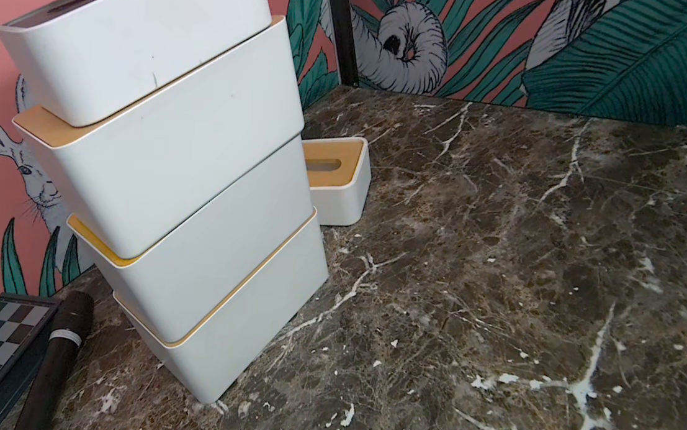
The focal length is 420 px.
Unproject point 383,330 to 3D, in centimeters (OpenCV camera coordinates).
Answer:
(3.7, 11.3, 44.9)

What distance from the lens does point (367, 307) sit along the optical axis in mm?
474

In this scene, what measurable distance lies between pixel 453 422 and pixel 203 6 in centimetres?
36.4

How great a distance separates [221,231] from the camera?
1.146ft

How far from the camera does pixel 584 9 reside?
0.688 meters

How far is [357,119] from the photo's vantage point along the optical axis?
812mm

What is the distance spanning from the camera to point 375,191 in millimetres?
633

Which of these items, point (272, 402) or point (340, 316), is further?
point (340, 316)

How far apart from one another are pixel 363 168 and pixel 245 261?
26.9cm

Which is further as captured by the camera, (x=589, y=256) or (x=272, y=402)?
(x=589, y=256)

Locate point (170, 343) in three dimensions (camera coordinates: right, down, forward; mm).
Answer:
(-154, 107, 345)

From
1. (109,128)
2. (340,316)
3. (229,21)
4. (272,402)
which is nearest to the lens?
(109,128)

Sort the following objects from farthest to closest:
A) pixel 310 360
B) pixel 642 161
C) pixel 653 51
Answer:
pixel 653 51 > pixel 642 161 > pixel 310 360

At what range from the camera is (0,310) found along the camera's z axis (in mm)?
497

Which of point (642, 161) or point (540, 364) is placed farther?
point (642, 161)

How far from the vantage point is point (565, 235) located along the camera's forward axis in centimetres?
51.7

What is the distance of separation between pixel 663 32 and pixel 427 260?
0.442m

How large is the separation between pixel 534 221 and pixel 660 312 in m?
0.144

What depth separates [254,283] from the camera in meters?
0.401

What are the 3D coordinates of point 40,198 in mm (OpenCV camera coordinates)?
(-456, -23, 554)

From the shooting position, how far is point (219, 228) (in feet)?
1.131

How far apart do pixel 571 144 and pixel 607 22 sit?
181 millimetres

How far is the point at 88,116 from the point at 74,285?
445 mm
